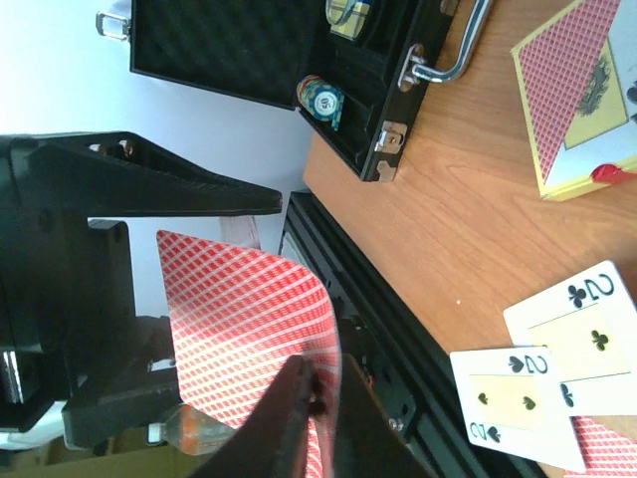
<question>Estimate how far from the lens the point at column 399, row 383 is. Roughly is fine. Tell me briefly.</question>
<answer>Roughly 0.34 m from the viewpoint.</answer>
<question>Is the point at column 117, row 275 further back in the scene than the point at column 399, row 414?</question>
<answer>no</answer>
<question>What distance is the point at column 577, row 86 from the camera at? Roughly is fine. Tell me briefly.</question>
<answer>0.19 m, roughly.</answer>
